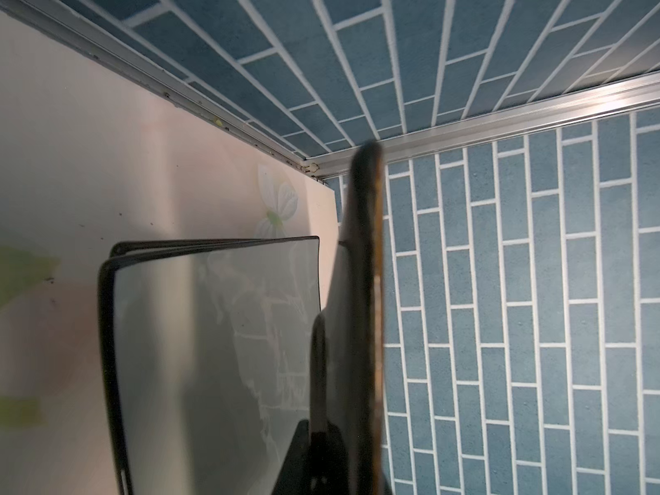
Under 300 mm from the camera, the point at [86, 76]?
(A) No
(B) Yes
(B)
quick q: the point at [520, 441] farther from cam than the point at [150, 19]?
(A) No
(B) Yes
(B)
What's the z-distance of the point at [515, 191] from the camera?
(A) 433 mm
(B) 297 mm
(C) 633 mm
(A)
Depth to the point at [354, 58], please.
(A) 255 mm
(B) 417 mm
(A)
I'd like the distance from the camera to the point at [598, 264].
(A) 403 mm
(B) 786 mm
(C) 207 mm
(A)
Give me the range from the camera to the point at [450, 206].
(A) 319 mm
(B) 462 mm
(B)
